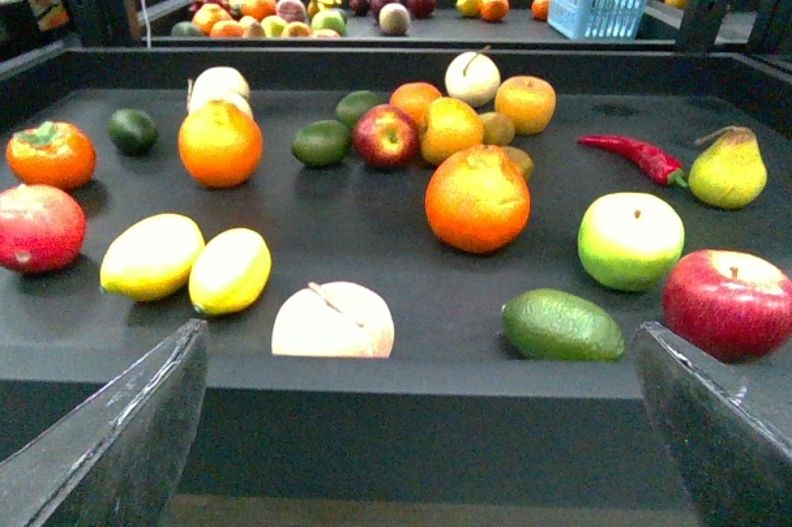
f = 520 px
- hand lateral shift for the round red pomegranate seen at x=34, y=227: 29.4cm to the left
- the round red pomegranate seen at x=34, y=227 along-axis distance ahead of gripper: 29.6cm
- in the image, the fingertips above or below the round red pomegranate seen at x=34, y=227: below
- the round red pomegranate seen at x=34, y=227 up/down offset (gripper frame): 14.9cm down
